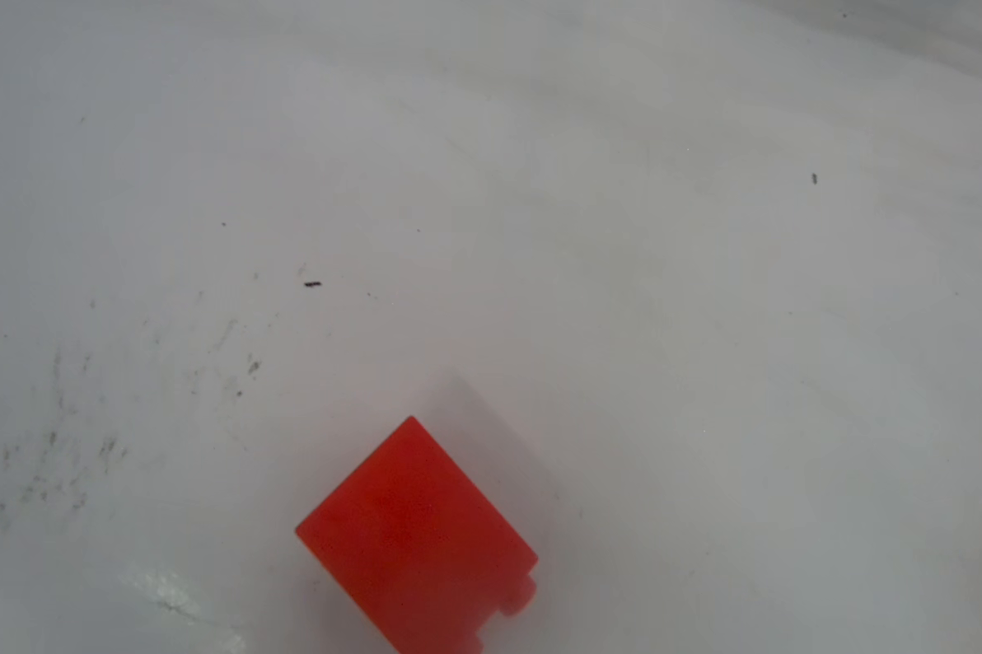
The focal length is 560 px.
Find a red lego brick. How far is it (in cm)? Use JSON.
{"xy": [420, 548], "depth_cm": 11.0}
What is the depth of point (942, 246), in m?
0.176
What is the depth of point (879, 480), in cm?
15.8
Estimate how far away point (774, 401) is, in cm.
15.9
